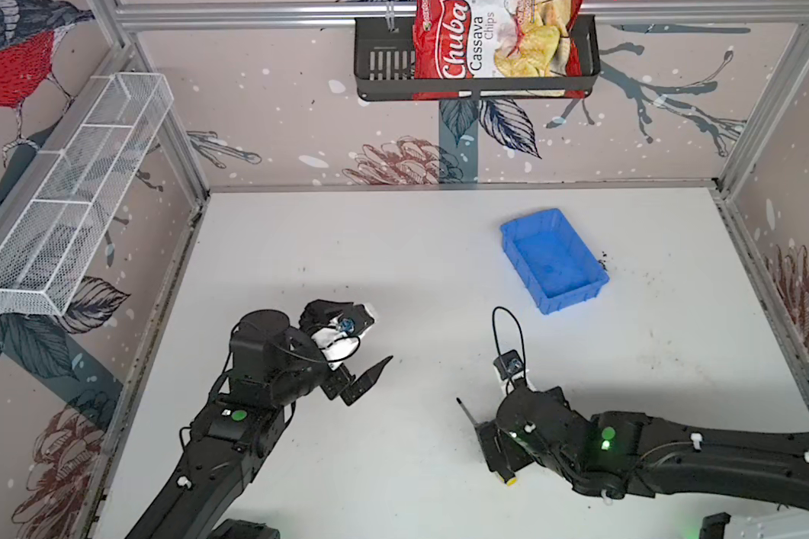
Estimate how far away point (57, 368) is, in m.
0.825
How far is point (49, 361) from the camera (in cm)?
81.2
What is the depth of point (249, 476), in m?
0.576
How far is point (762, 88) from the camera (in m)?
1.078
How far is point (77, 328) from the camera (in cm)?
87.1
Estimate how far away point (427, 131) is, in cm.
117.5
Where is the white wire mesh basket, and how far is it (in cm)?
(35, 267), 70.8 cm
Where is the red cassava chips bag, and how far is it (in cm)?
(459, 31), 89.2 cm
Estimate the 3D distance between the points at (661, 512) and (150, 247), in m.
1.068
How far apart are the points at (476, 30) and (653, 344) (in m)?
0.624
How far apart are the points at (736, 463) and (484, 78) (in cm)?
64.2
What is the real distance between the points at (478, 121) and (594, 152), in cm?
27.5
